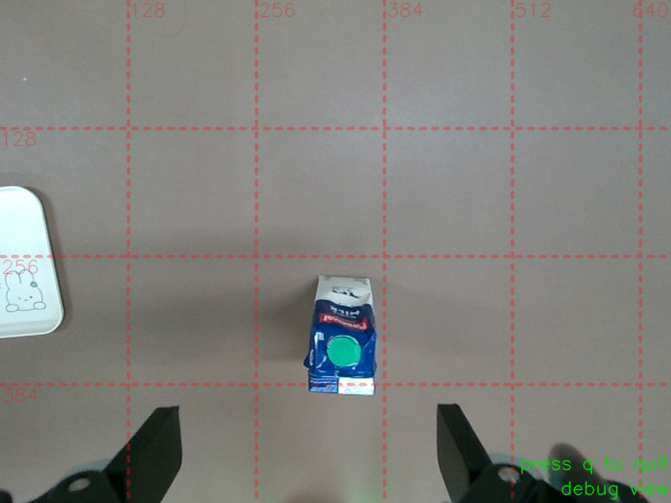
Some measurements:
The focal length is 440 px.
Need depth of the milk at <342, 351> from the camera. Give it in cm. It's about 45.5 cm away.
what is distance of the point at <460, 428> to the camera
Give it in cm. Around 13.0 cm.
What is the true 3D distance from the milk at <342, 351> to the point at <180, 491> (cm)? About 46.5 cm apart.
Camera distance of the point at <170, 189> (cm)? 62.0 cm from the camera.
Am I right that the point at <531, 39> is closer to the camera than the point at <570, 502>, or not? no
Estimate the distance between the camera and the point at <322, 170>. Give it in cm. Its depth is about 61.7 cm.
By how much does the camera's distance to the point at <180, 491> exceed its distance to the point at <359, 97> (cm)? It's 10.8 cm farther away.
